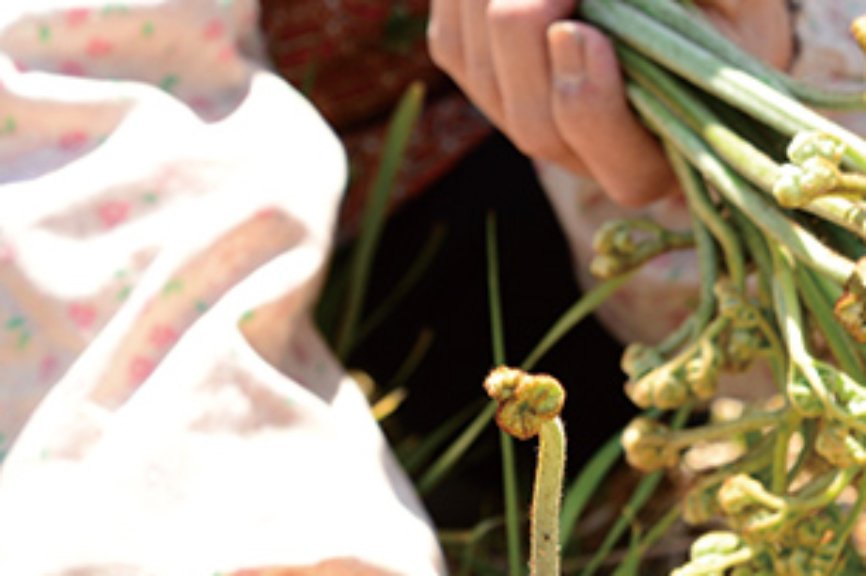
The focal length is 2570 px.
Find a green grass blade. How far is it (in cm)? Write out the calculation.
Location: (376, 218)
Edges: (339, 360), (416, 80)
Span in pixels = √((416 - 339)² + (360 - 80)²) = 290 px
Physical span ≈ 9.2 cm
Distance from the camera = focal length · physical span / span in pixels = 2570 · 9.2 / 290 = 81.5 cm
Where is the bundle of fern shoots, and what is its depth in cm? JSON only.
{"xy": [844, 354], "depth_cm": 65.2}
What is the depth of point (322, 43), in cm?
88.5
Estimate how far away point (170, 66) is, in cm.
72.9
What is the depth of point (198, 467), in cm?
65.9
